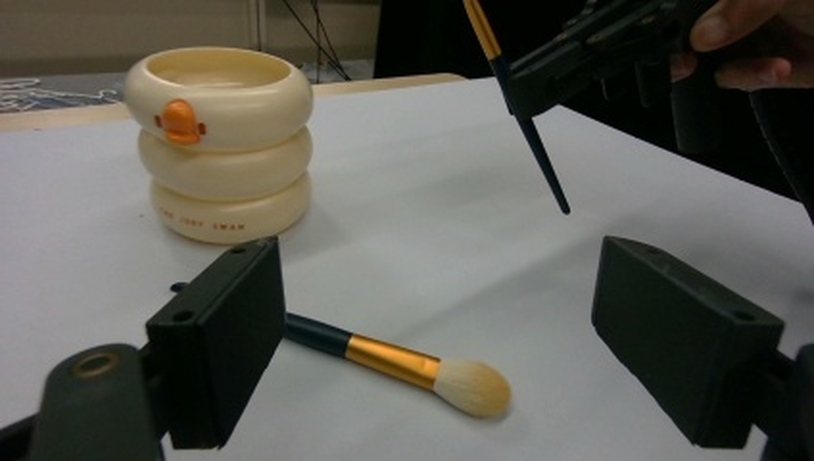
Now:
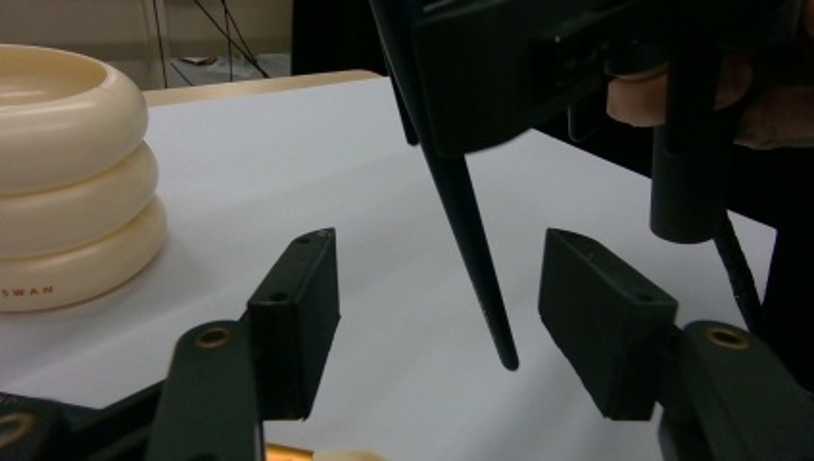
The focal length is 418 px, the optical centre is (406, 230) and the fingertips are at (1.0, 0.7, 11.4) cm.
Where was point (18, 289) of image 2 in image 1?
[223, 224]
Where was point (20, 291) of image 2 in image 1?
[224, 225]
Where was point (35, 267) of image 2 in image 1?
[233, 210]
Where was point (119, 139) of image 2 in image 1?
[296, 117]
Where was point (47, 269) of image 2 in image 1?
[240, 212]
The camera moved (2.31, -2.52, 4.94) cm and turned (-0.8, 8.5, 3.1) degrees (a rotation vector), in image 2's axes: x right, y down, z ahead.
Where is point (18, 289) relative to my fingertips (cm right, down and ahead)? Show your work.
Match in image 1: (223, 224)
Lens distortion: small
With the camera's turn undone = (223, 224) rotated by (0.8, -8.5, -3.1) degrees = (143, 230)
Disparity in x = 143 - 18 = 125 px
Pixels from centre = 143 - 406 = -263 px
Depth = (focal length * move right - pixels from centre * move ahead) / disparity = (418 * 2.31 - (-263) * 4.94) / 125 = (965.58 - (-1299.22)) / 125 = 2264.8 / 125 = 18.1 cm
Right of the camera: about -17.0 cm
Down from the camera: about 2.6 cm
From the fingertips = (right, down, depth) - fingertips = (-17.0, 2.6, 18.1) - (1.0, 0.7, 11.4) = (-18.0, 1.9, 6.7) cm
Would the fingertips close on that exact spot? no
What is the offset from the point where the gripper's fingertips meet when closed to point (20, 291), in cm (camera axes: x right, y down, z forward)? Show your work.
Match in image 1: (224, 225)
Lens distortion: small
With the camera's turn undone = (224, 225) rotated by (0.8, -8.5, -3.1) degrees = (144, 231)
Disparity in x = 144 - 20 = 124 px
Pixels from centre = 144 - 406 = -262 px
Depth = (focal length * move right - pixels from centre * move ahead) / disparity = (418 * 2.31 - (-262) * 4.94) / 124 = (965.58 - (-1294.28)) / 124 = 2259.86 / 124 = 18.2 cm
Right of the camera: about -17.0 cm
Down from the camera: about 2.6 cm
From the fingertips = (right, down, depth) - fingertips = (-17.0, 2.6, 18.2) - (1.0, 0.7, 11.4) = (-18.0, 1.9, 6.8) cm
Would the fingertips close on that exact spot? no
